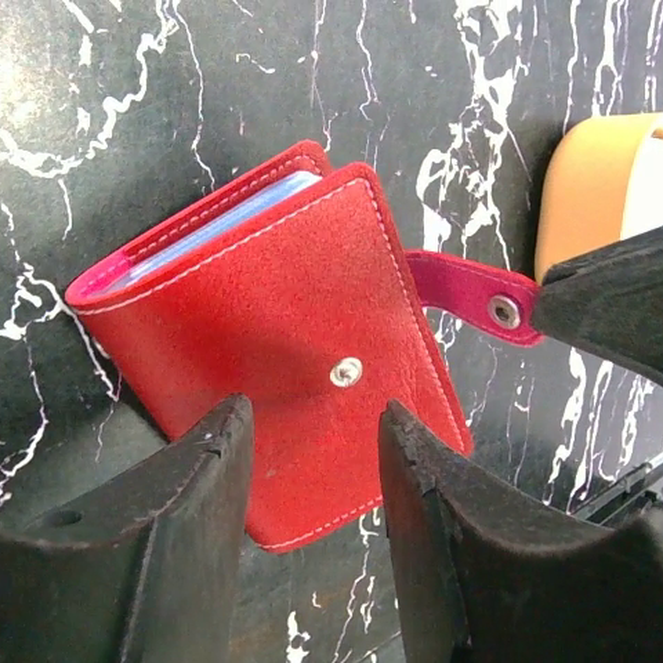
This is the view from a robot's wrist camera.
the wallet at (257, 303) fingertip range (meters) = 0.03
